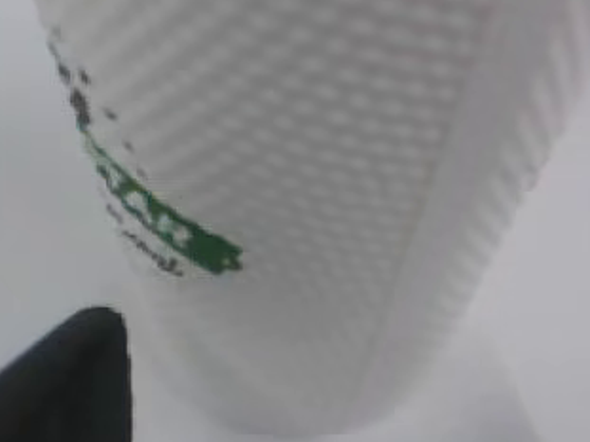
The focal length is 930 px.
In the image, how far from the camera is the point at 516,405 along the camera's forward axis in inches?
6.35

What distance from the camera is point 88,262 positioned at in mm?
175

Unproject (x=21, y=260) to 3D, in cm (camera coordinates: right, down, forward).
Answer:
(-4.8, 0.7, 17.5)

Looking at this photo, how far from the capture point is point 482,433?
0.158 m

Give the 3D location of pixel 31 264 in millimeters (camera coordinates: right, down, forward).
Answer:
(-46, 7, 174)

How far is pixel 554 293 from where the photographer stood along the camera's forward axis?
0.578 ft

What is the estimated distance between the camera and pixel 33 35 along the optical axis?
21.3cm

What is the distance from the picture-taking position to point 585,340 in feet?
0.557

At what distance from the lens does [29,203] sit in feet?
0.599

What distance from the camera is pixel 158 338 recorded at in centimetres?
16.3

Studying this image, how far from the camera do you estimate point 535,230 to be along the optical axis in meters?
0.185

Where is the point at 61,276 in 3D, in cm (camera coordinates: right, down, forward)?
(-4.1, 0.9, 17.3)
